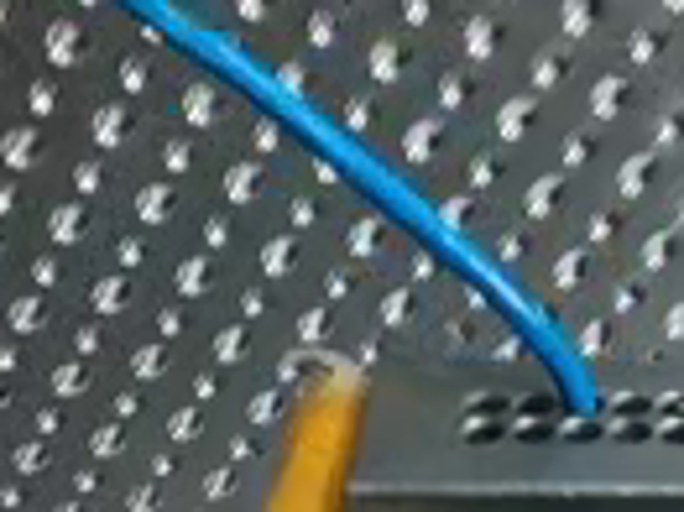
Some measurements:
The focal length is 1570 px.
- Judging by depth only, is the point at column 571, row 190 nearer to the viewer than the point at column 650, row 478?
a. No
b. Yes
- a. No
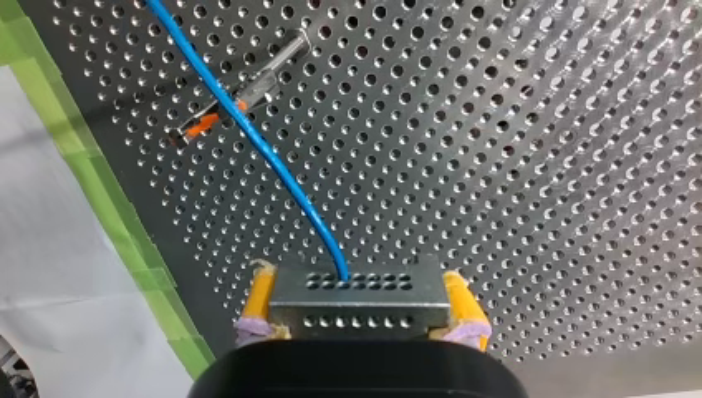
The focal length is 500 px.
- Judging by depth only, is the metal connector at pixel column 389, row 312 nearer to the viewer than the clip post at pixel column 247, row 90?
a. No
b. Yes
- b. Yes
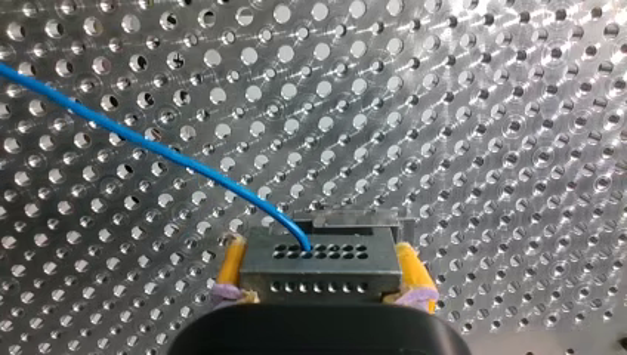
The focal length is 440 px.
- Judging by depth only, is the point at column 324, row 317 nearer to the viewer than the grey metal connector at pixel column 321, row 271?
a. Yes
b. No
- a. Yes
